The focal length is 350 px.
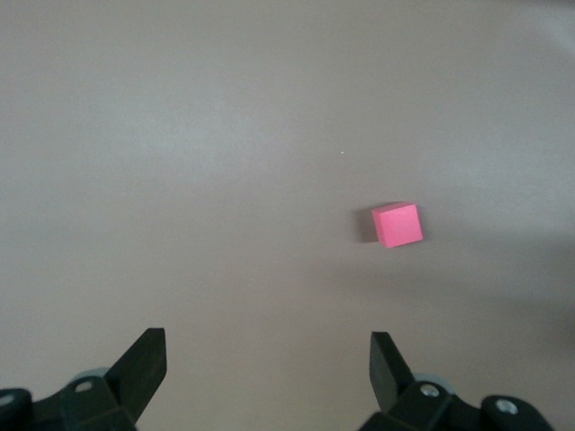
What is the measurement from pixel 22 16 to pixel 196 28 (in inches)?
12.04

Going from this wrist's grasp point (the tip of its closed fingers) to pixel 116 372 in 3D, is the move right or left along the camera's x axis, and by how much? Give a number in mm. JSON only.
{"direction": "left", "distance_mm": 48}

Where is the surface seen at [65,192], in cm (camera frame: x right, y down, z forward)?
(-41.6, -4.9, 63.8)

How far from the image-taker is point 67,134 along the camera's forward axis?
2.048ft

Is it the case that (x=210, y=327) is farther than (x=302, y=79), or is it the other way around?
(x=210, y=327)

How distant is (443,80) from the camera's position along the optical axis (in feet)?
1.916

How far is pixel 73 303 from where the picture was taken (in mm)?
664

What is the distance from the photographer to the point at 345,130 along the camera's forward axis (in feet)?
1.975

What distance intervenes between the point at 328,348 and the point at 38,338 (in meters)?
0.566

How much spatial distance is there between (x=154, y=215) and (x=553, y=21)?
75.2 cm

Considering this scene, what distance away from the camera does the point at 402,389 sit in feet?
0.374

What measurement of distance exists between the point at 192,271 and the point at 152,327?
13.8 centimetres

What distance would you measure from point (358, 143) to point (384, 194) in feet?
0.333

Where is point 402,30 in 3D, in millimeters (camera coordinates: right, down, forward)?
(187, -316, 577)

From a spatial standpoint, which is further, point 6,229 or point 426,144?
point 6,229

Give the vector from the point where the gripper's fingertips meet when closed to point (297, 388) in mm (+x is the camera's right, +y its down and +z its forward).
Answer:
(25, 262, 500)

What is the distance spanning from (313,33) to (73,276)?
62.2 cm

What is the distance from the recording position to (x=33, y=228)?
64.9 centimetres

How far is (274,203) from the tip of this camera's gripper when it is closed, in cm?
46.8

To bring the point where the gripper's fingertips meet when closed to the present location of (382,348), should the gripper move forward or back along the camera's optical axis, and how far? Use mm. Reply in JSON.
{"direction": "back", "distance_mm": 31}

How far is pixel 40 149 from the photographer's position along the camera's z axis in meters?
0.630

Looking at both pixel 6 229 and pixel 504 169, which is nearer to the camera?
pixel 504 169

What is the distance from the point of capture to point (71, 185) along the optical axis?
2.086 ft

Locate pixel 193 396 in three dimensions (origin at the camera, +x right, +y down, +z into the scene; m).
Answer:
(-0.189, 0.347, 0.677)

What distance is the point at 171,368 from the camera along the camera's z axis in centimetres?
67.2
